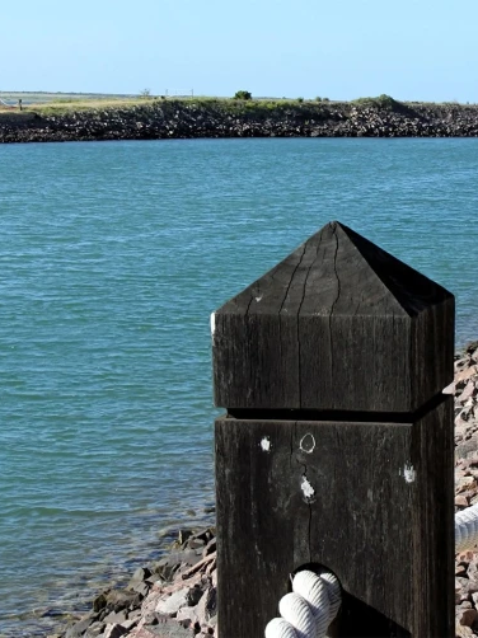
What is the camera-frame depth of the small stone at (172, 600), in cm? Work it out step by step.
Edges: (153, 609), (188, 592)
True span across the view ≈ 21.4 cm
Apparent span = √((188 − 153)² + (609 − 592)²) = 39 px
Focal length ≈ 1360 px
Distance = focal length × true span ÷ apparent span = 1360 × 21.4 ÷ 39 = 746.3 cm
